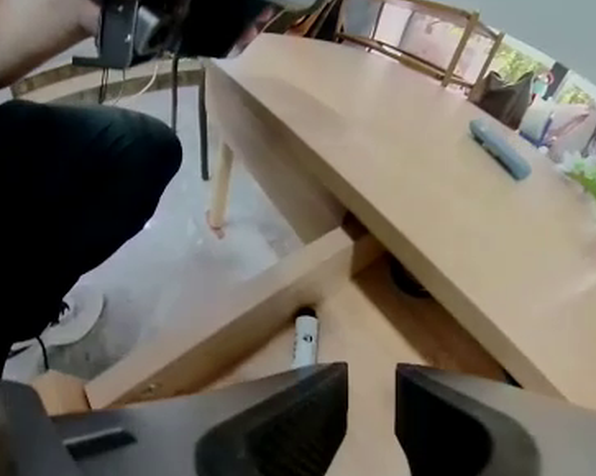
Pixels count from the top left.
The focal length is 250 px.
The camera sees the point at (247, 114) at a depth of 0.24 m.
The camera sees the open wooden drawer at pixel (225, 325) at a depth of 0.13 m.
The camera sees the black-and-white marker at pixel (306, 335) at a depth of 0.17 m.
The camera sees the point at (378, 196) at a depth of 0.13 m.
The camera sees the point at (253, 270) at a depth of 0.65 m.
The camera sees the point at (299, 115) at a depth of 0.18 m.
